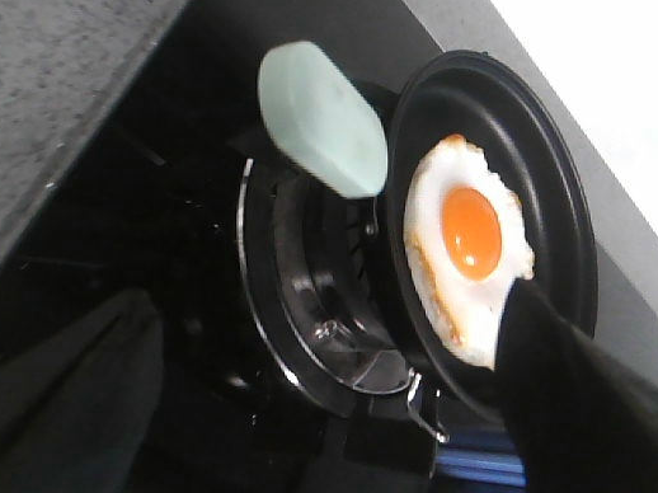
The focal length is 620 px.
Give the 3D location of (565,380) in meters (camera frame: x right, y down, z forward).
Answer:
(0.035, 0.020, 0.094)

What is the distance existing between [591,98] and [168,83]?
16.64 inches

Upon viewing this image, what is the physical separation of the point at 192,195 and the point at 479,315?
0.447 feet

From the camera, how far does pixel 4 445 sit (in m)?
0.072

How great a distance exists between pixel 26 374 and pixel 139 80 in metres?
0.199

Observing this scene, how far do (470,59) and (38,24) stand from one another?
18.2 centimetres

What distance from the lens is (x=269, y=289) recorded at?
0.905 feet

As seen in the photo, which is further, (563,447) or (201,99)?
(201,99)

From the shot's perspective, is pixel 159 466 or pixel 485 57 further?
pixel 485 57

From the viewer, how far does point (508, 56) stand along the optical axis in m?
0.502

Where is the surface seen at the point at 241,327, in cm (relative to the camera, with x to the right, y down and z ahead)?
(-3.8, 3.5, 27.6)

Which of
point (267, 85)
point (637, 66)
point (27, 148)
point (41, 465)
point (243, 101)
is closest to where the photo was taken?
point (41, 465)

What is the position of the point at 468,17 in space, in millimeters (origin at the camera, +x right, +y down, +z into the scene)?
(107, -176, 465)

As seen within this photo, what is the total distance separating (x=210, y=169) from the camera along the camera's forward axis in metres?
0.278

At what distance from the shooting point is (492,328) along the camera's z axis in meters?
0.279

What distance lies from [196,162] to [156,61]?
0.046 m

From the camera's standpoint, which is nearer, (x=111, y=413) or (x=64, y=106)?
(x=111, y=413)

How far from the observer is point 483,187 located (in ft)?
0.961

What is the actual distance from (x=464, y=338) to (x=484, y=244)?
0.146 feet

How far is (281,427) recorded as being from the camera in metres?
0.283

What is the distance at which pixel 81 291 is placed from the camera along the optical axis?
231 millimetres

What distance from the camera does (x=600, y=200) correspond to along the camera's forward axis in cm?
58.8

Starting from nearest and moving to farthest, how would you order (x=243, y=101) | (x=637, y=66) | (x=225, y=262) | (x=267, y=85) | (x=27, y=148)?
1. (x=267, y=85)
2. (x=27, y=148)
3. (x=225, y=262)
4. (x=243, y=101)
5. (x=637, y=66)
